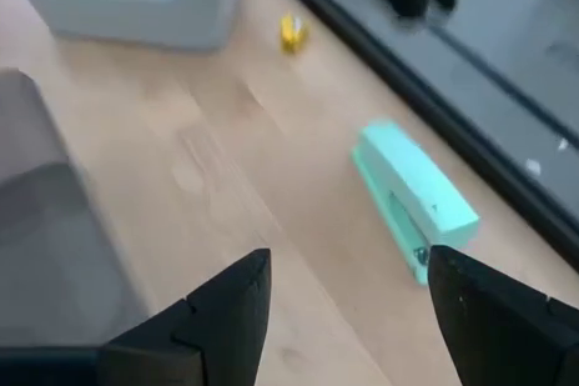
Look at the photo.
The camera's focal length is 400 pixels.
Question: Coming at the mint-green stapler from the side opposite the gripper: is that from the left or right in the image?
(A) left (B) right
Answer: (B)

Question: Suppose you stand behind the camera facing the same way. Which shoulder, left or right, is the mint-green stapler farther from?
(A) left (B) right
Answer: (A)

